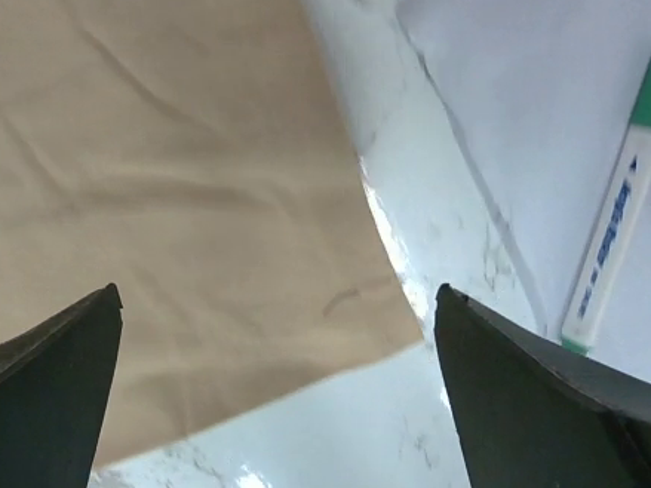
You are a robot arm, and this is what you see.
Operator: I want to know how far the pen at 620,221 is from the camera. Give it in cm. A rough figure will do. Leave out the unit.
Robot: 22
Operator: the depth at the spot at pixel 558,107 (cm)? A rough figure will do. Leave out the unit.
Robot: 21
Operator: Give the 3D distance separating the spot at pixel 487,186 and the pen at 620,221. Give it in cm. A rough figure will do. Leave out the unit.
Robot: 5
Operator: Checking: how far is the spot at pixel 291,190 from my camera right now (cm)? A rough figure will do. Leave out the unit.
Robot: 21
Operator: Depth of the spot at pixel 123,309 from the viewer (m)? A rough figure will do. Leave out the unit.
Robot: 0.22
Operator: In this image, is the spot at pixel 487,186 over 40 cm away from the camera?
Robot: no
